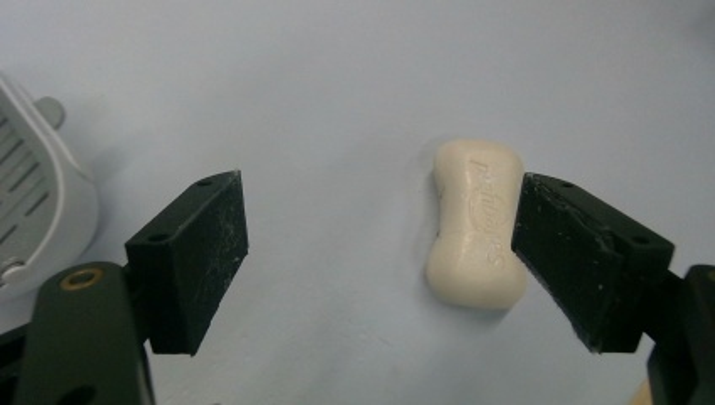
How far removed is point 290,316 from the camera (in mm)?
198

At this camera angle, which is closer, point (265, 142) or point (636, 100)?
point (265, 142)

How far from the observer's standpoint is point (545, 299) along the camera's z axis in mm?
207

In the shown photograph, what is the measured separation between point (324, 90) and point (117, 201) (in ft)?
0.474

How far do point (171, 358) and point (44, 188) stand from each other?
10.5cm

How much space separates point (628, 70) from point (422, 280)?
0.219 metres

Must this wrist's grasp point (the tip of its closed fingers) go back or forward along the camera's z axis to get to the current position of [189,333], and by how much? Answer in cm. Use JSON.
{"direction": "back", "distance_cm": 3.2}

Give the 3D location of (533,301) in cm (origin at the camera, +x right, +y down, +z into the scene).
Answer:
(10.0, 5.6, 20.6)

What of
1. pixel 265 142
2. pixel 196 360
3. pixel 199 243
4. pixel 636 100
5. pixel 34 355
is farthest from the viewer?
pixel 636 100

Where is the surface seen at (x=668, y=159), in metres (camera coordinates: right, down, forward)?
(0.206, -0.029, 0.240)

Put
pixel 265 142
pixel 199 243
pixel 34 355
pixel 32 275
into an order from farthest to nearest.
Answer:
pixel 265 142 > pixel 32 275 > pixel 199 243 > pixel 34 355

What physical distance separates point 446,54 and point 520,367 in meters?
0.204

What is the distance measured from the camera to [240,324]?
196 mm

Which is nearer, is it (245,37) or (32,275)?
(32,275)

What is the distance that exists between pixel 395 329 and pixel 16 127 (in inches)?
8.32

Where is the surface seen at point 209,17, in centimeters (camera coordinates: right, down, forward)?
(-10.6, -13.3, 26.1)

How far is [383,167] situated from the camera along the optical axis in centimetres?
22.9

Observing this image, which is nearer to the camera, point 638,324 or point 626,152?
point 638,324

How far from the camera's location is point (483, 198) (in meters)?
0.192

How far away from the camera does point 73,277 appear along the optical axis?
0.070 m

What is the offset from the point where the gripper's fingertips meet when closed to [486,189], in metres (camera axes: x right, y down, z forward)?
(0.063, -0.002, 0.086)

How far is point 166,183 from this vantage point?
8.65 inches

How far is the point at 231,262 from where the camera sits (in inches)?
3.73

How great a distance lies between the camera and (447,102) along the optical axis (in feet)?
0.809

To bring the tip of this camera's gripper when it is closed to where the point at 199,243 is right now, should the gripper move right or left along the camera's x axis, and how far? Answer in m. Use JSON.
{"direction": "left", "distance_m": 0.039}

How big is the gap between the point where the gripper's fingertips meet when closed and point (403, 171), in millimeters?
125

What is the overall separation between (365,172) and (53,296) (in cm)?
17.7
